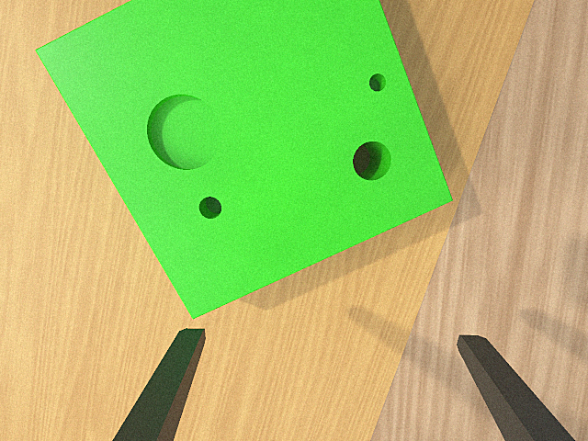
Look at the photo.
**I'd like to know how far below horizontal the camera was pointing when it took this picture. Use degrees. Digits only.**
78

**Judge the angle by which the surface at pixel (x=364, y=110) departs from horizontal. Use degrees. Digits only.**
0

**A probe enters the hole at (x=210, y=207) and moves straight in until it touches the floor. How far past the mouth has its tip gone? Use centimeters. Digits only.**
1

